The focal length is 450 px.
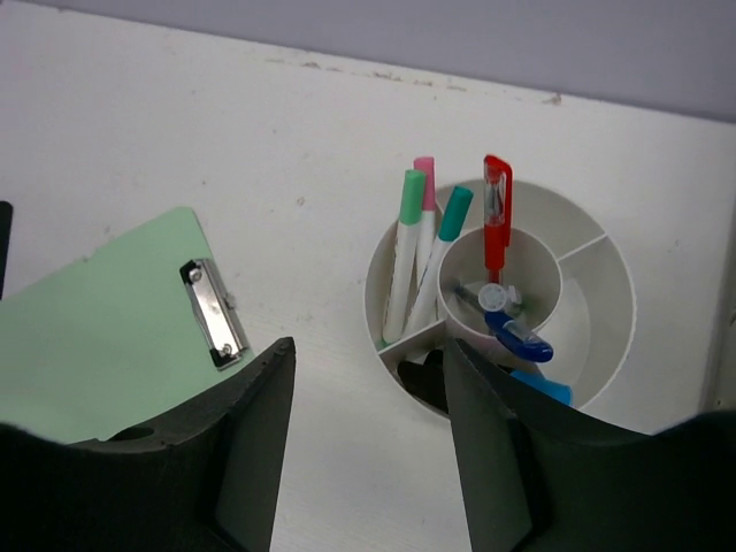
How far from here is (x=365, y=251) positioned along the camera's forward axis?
1.219ft

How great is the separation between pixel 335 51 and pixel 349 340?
0.284 meters

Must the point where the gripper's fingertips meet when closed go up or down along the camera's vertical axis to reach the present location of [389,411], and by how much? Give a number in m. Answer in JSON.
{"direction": "down", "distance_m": 0.073}

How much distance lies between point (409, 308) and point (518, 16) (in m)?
0.245

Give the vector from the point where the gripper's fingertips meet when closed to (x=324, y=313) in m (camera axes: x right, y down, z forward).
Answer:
(-0.037, 0.004, 0.211)

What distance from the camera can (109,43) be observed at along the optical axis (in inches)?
19.45

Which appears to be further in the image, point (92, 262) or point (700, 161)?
point (92, 262)

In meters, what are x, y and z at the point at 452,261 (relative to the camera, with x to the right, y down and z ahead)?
(0.044, -0.010, 0.251)

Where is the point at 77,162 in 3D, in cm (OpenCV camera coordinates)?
(-29.5, -11.6, 44.5)

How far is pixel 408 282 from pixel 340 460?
0.144 metres

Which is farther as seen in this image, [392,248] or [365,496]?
[365,496]

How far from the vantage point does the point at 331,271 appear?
370mm

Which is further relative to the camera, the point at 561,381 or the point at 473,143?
the point at 473,143

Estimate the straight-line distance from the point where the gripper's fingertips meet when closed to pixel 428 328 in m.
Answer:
0.106

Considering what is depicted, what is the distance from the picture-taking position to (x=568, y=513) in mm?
59

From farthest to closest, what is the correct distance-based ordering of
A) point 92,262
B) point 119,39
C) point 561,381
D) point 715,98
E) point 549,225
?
point 119,39, point 92,262, point 715,98, point 561,381, point 549,225

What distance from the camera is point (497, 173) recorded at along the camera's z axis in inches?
8.30

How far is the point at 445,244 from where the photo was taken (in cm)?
26.0

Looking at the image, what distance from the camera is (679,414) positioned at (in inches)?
11.85

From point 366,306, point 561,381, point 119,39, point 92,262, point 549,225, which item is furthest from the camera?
point 119,39

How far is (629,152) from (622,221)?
0.063 metres

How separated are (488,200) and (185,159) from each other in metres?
0.321

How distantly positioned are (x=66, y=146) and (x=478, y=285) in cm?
44.2

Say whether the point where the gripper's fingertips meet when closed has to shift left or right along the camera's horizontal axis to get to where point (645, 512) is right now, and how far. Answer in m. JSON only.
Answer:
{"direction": "right", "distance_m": 0.030}

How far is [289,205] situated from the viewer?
15.59 inches

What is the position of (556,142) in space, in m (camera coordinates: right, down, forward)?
(0.154, -0.116, 0.380)

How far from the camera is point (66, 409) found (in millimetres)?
362
